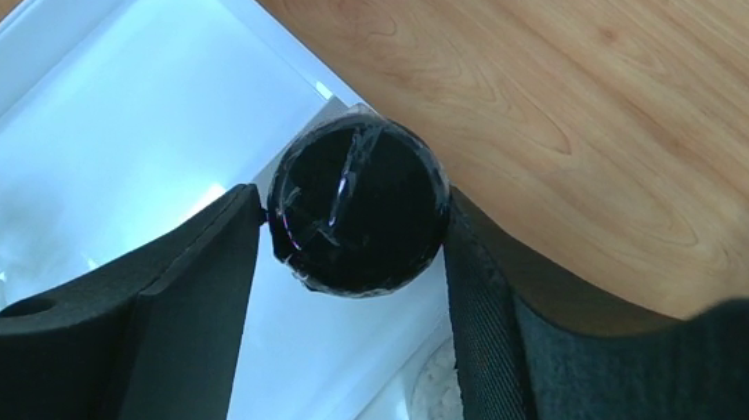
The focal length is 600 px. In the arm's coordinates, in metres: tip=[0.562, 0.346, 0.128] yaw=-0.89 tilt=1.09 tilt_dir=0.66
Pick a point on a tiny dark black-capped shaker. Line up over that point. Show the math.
Tiny dark black-capped shaker: at (359, 194)
Going straight down, the gripper lands at: (345, 199)
Error right in the image ~ 0.004 m
Error up in the image ~ 0.000 m
Image right, in the arm's axes = (cos(yaw), sin(yaw)) = (cos(-0.89), sin(-0.89)) = (0.629, -0.777)
Image up, in the arm's axes = (-sin(yaw), cos(yaw)) = (0.777, 0.629)
Move = error right * image right + error up * image up = 0.004 * (0.629, -0.777) + 0.000 * (0.777, 0.629) = (0.003, -0.003) m
Target = tip + move = (0.562, 0.346) + (0.003, -0.003) = (0.565, 0.343) m
Length of the move = sqrt(0.003**2 + (-0.003)**2) = 0.004 m
Lined up before the move (within 0.02 m)? 0.004 < 0.02, so yes
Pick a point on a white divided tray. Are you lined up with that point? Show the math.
White divided tray: at (127, 101)
Going straight down, the gripper lands at: (345, 199)
Error right in the image ~ -0.092 m
Error up in the image ~ 0.050 m
Image right, in the arm's axes = (cos(yaw), sin(yaw)) = (cos(-0.89), sin(-0.89)) = (0.629, -0.777)
Image up, in the arm's axes = (-sin(yaw), cos(yaw)) = (0.777, 0.629)
Move = error right * image right + error up * image up = -0.092 * (0.629, -0.777) + 0.050 * (0.777, 0.629) = (-0.019, 0.103) m
Target = tip + move = (0.562, 0.346) + (-0.019, 0.103) = (0.543, 0.449) m
Length of the move = sqrt((-0.019)**2 + 0.103**2) = 0.105 m
Lined up (within 0.02 m)? 0.105 >= 0.02, so no
